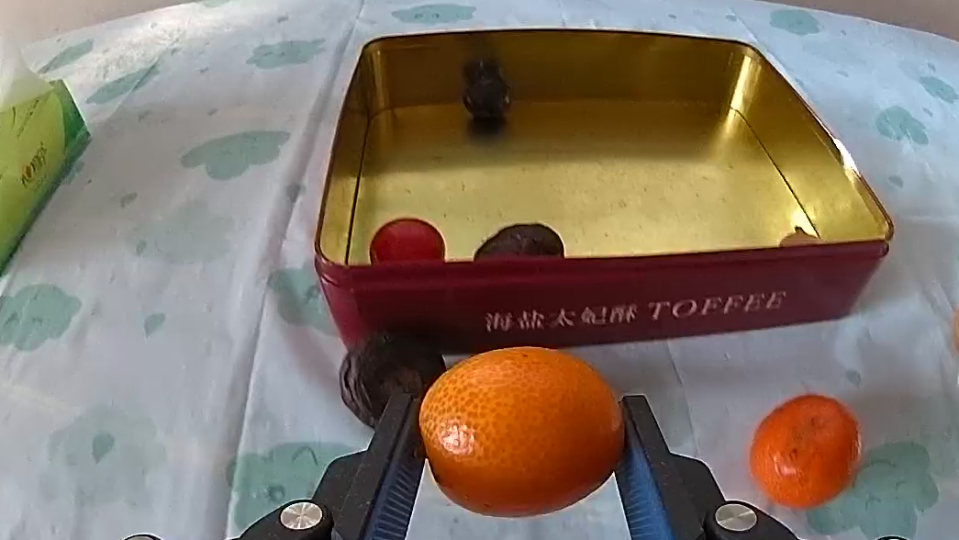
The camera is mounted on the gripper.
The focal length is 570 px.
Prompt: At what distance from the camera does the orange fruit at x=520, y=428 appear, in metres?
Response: 0.097 m

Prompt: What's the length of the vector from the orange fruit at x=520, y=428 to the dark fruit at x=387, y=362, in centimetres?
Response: 9.8 cm

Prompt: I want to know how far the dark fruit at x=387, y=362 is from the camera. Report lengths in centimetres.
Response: 18.4 cm

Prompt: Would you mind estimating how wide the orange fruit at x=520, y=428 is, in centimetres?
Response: 3.8 cm

